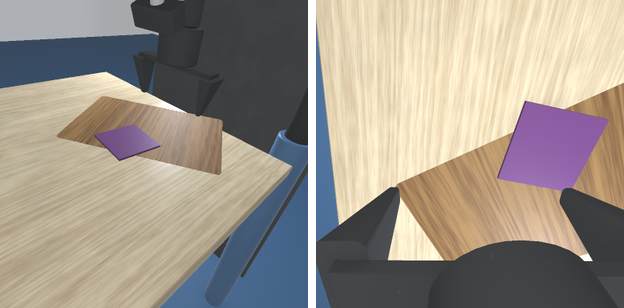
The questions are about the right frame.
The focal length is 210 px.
What is the depth gap between the gripper fingertips and the tile at 550,146, along the approach direction only, in centimetres? No need to be exact. Digits only.
14

What's the left-right separation from the fingertips to the tile at 550,146, in centimetres? No need to be exact. Digits only. Positive means right.
11

